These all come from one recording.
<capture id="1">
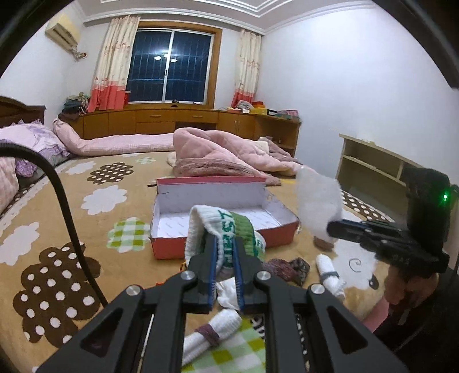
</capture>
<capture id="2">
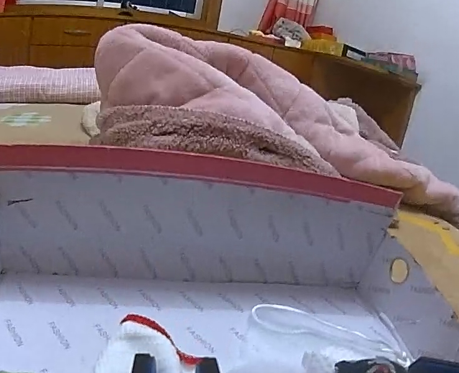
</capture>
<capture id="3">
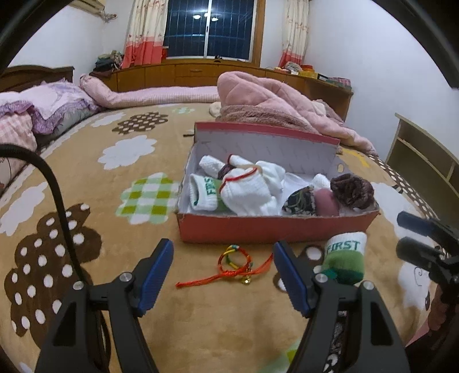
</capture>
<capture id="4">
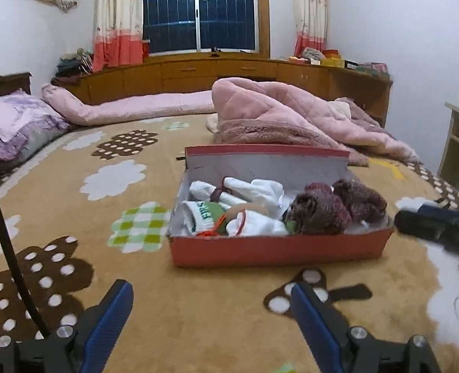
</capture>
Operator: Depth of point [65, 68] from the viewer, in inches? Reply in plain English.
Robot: The range from the camera to point [65, 68] is 69.0 inches.
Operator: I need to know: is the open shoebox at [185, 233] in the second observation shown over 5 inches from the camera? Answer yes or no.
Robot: Yes
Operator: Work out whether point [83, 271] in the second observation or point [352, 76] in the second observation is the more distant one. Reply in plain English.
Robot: Out of point [83, 271] in the second observation and point [352, 76] in the second observation, the one further from the camera is point [352, 76] in the second observation.
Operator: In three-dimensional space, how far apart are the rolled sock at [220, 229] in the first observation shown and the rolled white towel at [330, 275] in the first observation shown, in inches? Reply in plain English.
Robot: In the real scene, the rolled sock at [220, 229] in the first observation shown and the rolled white towel at [330, 275] in the first observation shown are separated by 9.8 inches, point to point.
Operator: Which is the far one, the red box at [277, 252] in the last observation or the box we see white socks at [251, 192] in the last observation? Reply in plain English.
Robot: Between the red box at [277, 252] in the last observation and the box we see white socks at [251, 192] in the last observation, the greater distance from the camera belongs to the box we see white socks.
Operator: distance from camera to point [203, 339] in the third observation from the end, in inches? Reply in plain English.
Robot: The distance from the camera to point [203, 339] in the third observation from the end comes out to 8.0 inches.
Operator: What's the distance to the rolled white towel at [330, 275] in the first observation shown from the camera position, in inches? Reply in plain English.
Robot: The distance from the camera to the rolled white towel at [330, 275] in the first observation shown comes out to 9.5 inches.
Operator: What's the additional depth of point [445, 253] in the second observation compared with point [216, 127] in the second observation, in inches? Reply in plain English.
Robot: The depth of point [445, 253] in the second observation exceeds that of point [216, 127] in the second observation by 2.7 inches.
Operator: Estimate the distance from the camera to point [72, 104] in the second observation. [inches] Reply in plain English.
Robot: Seen from the camera, point [72, 104] in the second observation lies at a depth of 33.5 inches.
